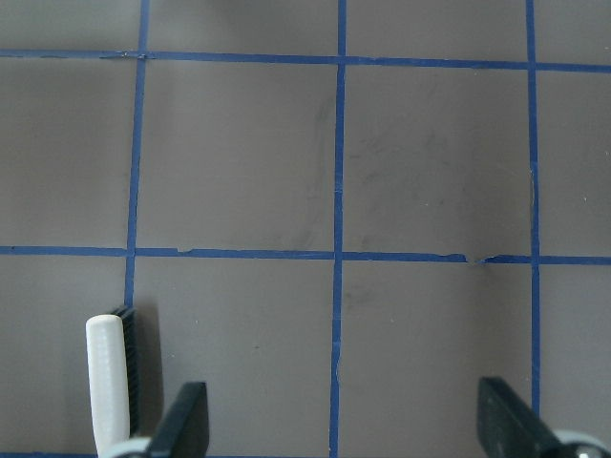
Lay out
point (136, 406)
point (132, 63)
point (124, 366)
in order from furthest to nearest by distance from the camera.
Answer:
1. point (132, 63)
2. point (136, 406)
3. point (124, 366)

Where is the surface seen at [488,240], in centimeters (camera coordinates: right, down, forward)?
(21.1, 1.8, 52.5)

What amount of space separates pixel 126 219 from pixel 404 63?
0.382 meters

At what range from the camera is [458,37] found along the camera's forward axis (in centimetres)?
54.0

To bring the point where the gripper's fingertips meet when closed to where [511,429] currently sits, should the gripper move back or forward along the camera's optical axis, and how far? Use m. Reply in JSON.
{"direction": "back", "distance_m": 0.038}

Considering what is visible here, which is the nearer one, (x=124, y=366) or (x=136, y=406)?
(x=124, y=366)

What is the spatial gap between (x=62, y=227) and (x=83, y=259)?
0.045 m

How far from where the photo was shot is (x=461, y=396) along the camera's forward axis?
0.513 meters

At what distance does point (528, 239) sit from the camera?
1.727 ft

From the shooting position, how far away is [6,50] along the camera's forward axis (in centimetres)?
52.3

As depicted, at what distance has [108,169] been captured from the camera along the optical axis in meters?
0.519

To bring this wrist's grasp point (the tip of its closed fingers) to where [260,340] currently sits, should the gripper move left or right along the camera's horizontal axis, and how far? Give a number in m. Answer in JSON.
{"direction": "left", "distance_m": 0.070}

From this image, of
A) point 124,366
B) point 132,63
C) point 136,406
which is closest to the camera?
point 124,366

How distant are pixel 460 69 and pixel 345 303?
1.042 feet

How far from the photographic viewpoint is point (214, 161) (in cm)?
52.4

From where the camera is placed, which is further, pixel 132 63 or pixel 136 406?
pixel 132 63

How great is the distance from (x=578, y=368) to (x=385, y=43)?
45.2 centimetres

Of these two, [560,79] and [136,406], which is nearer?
[136,406]

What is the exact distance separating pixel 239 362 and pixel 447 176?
12.93 inches

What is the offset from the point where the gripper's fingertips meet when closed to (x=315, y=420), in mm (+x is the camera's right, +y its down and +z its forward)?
(-6, 164, 349)

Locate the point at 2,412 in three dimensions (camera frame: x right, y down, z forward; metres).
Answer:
(-0.355, 0.215, 0.502)

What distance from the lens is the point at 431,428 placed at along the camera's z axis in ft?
1.674

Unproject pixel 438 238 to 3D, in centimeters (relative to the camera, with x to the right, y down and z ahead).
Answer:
(15.1, 1.4, 52.4)

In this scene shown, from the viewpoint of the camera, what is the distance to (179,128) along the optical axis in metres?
0.524

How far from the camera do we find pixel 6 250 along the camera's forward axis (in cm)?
51.2

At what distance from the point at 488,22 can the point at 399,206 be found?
0.255 m

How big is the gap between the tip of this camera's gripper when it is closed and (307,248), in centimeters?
36.2
